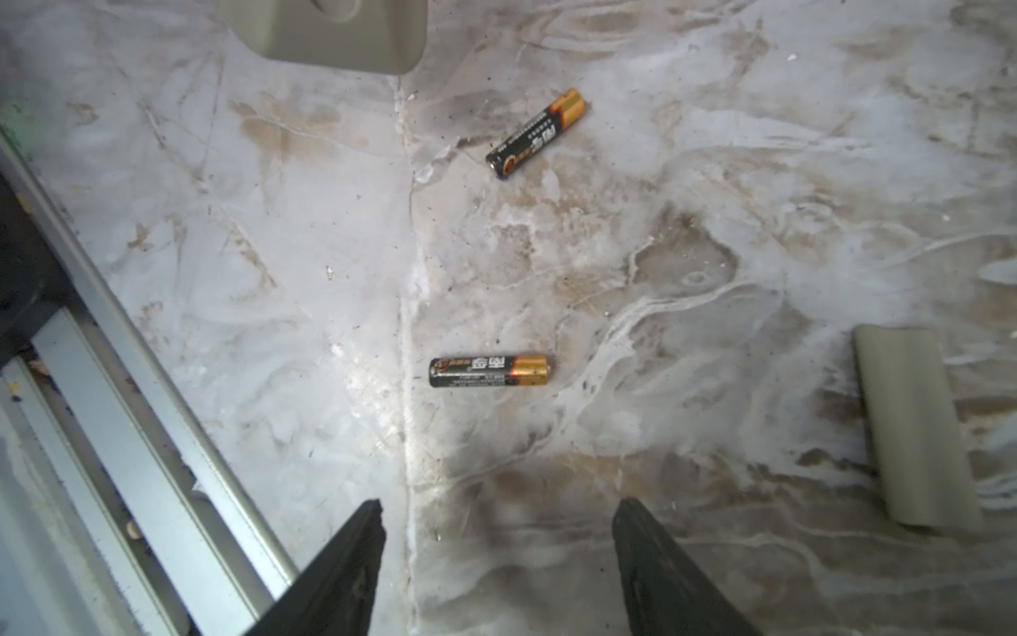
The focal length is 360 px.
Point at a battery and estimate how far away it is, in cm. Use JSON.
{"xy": [559, 115], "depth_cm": 13.9}
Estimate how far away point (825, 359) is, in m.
0.122
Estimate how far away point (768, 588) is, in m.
0.114
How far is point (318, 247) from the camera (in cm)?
15.4
